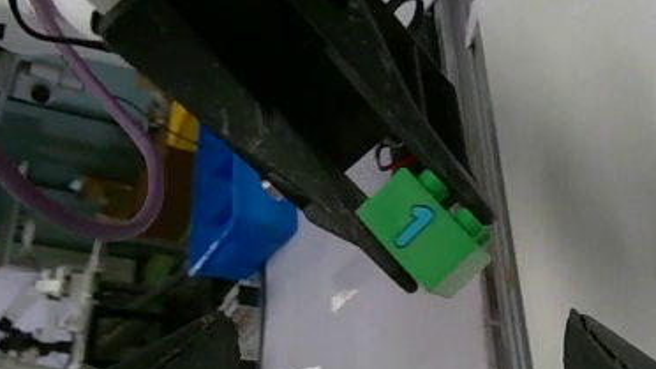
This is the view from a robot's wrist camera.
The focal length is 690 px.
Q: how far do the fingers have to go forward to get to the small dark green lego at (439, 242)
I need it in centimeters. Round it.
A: Approx. 4 cm.
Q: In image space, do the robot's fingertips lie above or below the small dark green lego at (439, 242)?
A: Below.
